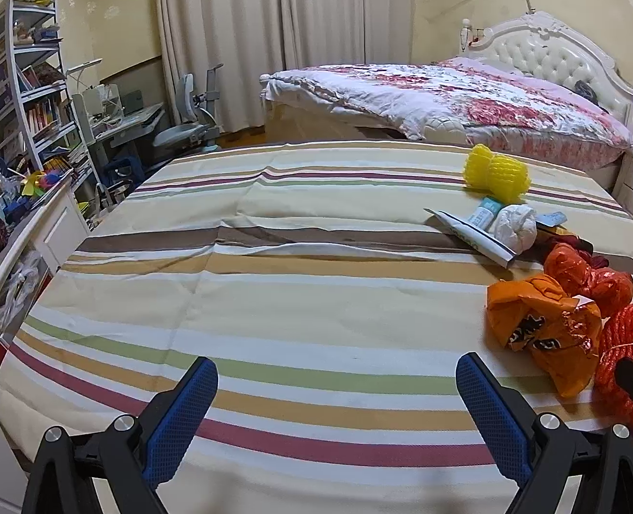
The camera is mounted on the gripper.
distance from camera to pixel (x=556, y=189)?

29.9 centimeters.

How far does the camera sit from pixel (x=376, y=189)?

31.3 centimeters.

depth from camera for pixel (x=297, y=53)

226.0 centimeters.

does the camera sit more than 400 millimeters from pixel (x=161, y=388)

No.

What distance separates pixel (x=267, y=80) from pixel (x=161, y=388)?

211.4 centimeters.

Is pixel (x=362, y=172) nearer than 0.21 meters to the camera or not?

No.

